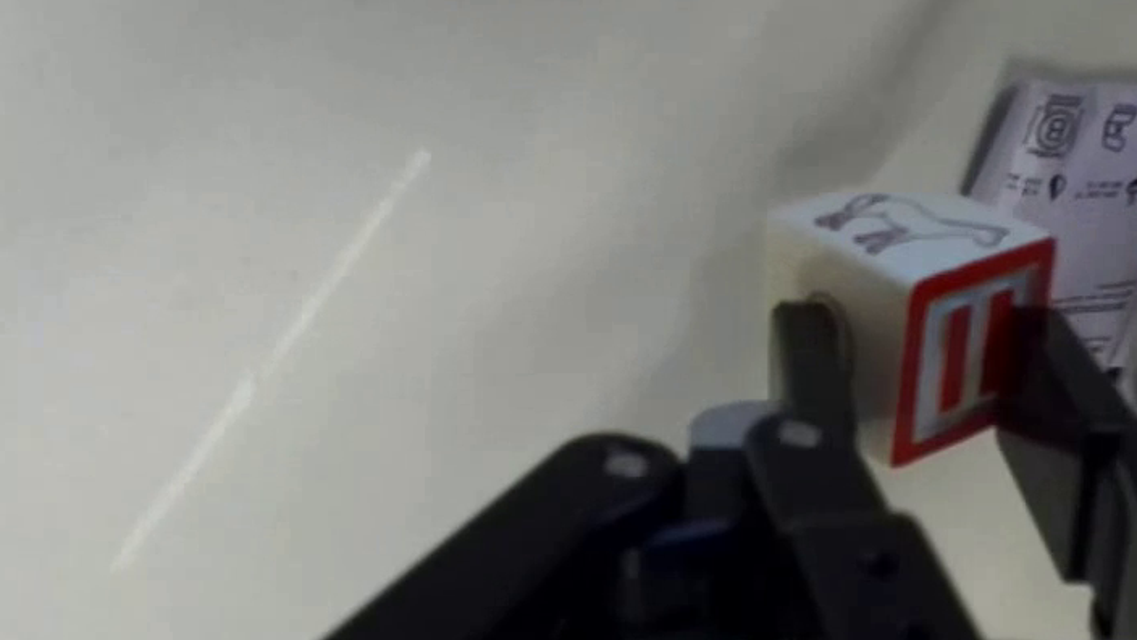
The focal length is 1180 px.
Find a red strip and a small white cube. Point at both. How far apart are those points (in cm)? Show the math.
Red strip: at (958, 319), depth: about 16.1 cm
Small white cube: at (923, 262), depth: about 15.9 cm
Offset across the image: about 0.9 cm
Depth offset = 16.1 - 15.9 = 0.2 cm
Straight-line distance = sqrt(offset across the image^2 + depth offset^2) = sqrt(0.9^2 + 0.2^2) = 0.9 cm
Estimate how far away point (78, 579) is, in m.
0.185
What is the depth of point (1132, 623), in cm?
12.0
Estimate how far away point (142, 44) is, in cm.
14.9
